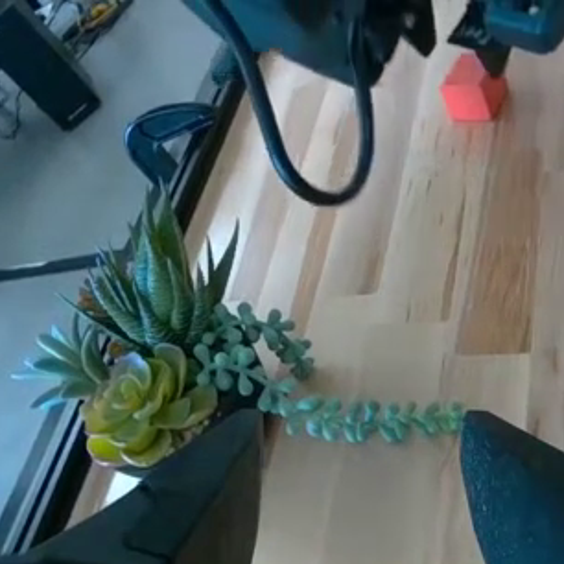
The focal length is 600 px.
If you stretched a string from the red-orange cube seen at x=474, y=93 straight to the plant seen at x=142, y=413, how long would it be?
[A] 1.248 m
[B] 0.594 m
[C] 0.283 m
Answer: C
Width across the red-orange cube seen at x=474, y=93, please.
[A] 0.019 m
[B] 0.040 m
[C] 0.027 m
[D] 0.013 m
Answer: B
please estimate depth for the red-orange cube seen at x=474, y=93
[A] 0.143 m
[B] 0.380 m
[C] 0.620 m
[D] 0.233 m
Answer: B
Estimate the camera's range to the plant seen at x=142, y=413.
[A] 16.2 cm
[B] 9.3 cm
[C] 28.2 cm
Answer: C
